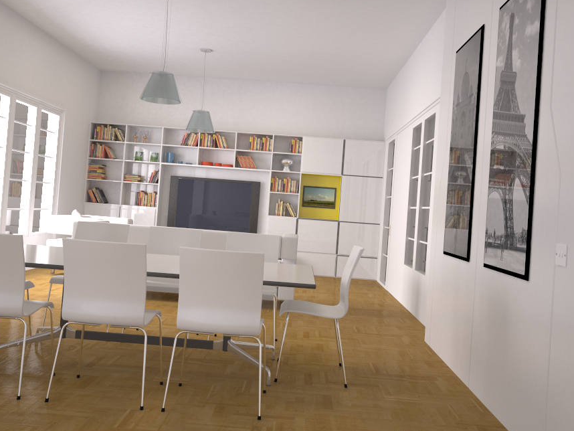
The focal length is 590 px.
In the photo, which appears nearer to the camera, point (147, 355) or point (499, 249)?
point (499, 249)

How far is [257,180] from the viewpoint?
10.9 metres

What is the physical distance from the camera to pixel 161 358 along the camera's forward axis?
3.80m

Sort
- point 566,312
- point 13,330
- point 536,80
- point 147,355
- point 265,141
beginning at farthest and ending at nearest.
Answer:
point 265,141
point 13,330
point 147,355
point 536,80
point 566,312

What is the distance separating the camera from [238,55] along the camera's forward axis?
30.2 feet

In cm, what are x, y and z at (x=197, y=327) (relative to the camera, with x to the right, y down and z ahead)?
(-51, 63, 335)

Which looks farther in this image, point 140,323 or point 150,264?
point 150,264

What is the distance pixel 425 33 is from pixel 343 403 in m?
5.25

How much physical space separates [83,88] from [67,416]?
8.17 metres

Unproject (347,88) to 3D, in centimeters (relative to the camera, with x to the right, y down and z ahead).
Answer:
(113, -237, 1096)

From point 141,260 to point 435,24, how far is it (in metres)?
5.10

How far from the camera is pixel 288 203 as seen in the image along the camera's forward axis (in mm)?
10678

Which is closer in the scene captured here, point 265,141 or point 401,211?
point 401,211

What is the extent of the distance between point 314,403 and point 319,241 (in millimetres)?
6974

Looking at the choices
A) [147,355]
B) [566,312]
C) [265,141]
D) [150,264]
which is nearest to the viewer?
[566,312]

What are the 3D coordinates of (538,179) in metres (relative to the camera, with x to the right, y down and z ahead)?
(1.36, -0.19, 3.22)

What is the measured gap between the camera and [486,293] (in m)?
3.99

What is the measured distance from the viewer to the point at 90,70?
1050 centimetres

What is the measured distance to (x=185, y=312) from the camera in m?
3.36

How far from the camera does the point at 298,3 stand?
665 centimetres

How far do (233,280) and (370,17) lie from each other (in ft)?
15.5

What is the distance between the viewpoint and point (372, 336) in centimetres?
580

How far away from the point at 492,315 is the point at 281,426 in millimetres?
1554
